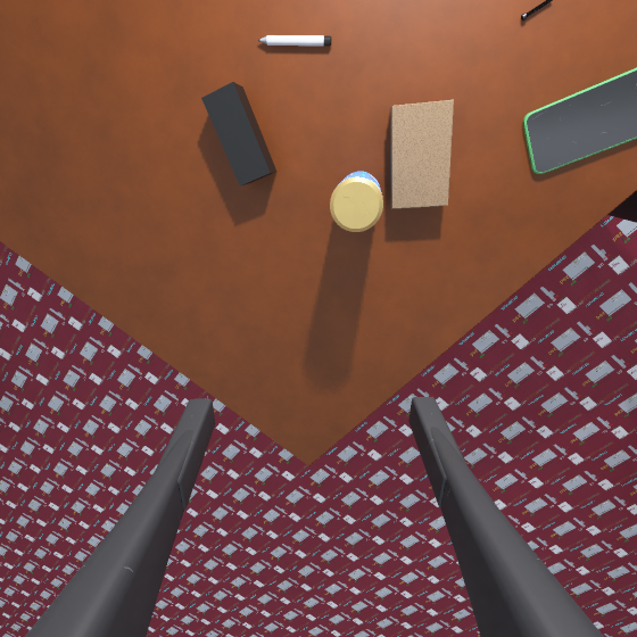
> Say the depth of the block at (239, 133). Report lengths in centimetres. Roughly is fine.
45
> Which sits closer to the camera, the can at (356, 201) or the box at (420, 154), in this frame?
can
> What's the distance to the spot at (552, 287) from the camera position, in centimetres? Roughly is fine.
110
> Please report the distance between the lens and the bolt at (535, 9). Report lengths in centimetres. Roughly is fine.
40
> How far does the box at (420, 154) sit from the can at (356, 201), in centimetres? Roughly is fine.
13
> What depth would a depth sensor at the camera report for the spot at (243, 27), in centimetres? Roughly is fine.
44
